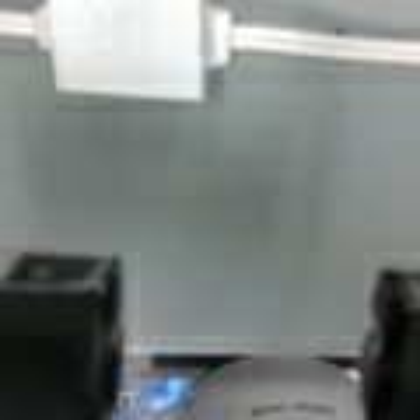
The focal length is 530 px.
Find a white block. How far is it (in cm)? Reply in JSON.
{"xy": [145, 47], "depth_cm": 14.4}
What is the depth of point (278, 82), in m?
0.174
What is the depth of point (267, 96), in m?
0.177
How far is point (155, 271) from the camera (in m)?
0.203
